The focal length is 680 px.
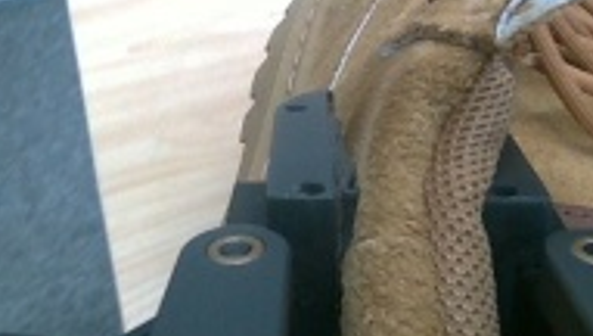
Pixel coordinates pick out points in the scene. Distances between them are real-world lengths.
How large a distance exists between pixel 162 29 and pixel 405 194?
30.7cm

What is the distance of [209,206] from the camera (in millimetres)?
312

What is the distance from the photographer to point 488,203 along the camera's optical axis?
83 millimetres

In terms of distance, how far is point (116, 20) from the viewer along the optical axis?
0.375 metres

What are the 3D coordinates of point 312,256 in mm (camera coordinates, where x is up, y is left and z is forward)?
(-11, -2, 83)

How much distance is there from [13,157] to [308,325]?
3.612 ft

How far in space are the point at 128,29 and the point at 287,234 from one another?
12.30 inches

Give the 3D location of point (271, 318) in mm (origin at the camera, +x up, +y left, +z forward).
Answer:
(-15, 2, 66)

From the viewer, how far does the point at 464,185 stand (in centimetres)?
8.5

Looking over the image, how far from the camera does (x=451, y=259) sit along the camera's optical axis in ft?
0.260

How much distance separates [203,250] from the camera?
77 mm

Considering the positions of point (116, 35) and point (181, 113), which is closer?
point (181, 113)

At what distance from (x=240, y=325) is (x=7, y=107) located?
117.8cm

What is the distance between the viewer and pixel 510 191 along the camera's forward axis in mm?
85

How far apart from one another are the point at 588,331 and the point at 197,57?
1.031 feet

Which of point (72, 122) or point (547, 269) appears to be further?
point (72, 122)

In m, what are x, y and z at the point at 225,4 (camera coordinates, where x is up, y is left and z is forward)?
(0.091, 0.039, 0.376)

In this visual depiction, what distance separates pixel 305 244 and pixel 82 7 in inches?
13.35

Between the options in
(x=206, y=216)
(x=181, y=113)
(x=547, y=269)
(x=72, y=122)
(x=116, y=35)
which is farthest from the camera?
(x=72, y=122)

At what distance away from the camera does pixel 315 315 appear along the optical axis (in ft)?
0.274

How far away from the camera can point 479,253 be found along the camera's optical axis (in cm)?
8.0

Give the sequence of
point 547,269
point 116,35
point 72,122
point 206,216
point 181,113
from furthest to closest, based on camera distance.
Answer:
1. point 72,122
2. point 116,35
3. point 181,113
4. point 206,216
5. point 547,269
